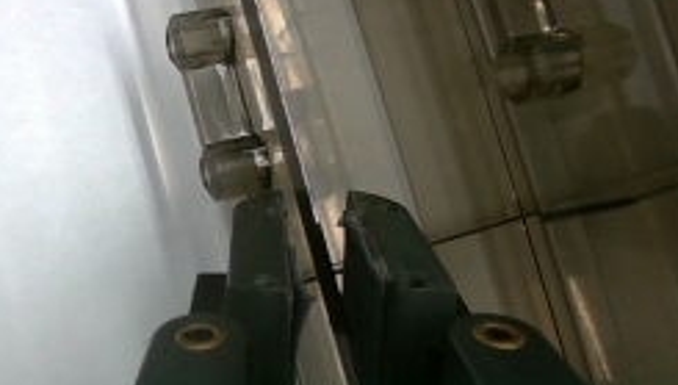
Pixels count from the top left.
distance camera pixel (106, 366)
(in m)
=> Roughly 0.11 m.
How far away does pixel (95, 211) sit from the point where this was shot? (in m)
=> Roughly 0.11 m.
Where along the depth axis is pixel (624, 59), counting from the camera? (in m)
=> Roughly 0.09 m.
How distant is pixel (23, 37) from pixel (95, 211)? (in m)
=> Roughly 0.04 m.
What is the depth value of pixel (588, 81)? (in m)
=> Roughly 0.09 m.
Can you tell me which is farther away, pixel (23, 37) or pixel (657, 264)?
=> Pixel (23, 37).
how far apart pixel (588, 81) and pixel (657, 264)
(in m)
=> Roughly 0.03 m.
